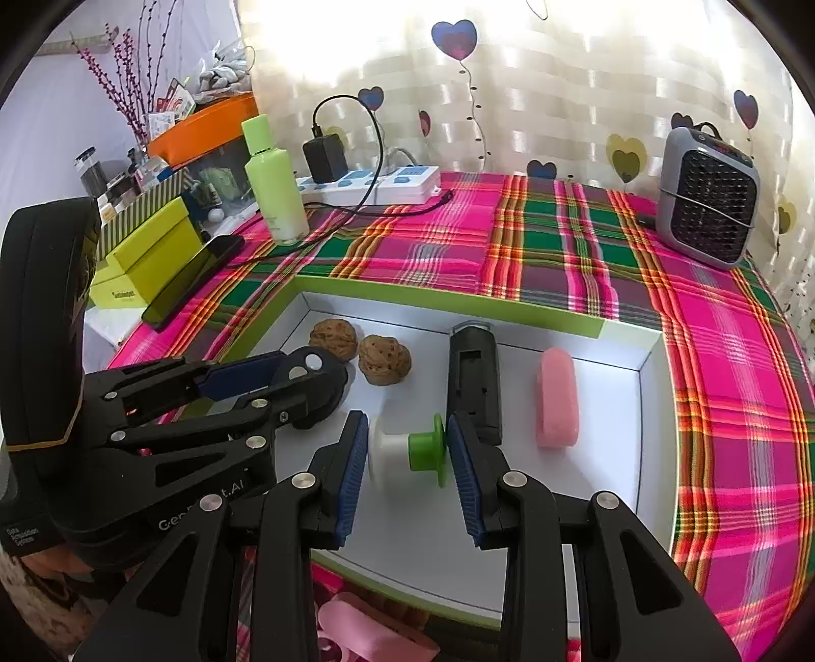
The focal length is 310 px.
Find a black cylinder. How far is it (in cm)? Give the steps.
Pixel: (472, 377)
Opposite edges: (447, 383), (499, 383)
Span in the image = 499 − 447 = 52 px
Real span ≈ 2.5 cm
Distance = focal length × real span ÷ span in the image = 310 × 2.5 ÷ 52 = 14.9 cm
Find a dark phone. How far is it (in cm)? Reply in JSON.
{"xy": [194, 280], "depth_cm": 29.9}
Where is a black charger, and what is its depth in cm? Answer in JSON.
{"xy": [325, 160], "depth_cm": 35.9}
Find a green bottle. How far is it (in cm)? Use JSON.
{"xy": [273, 181], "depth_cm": 27.4}
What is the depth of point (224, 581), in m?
0.04
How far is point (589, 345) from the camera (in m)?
0.15
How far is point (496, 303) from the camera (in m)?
0.16
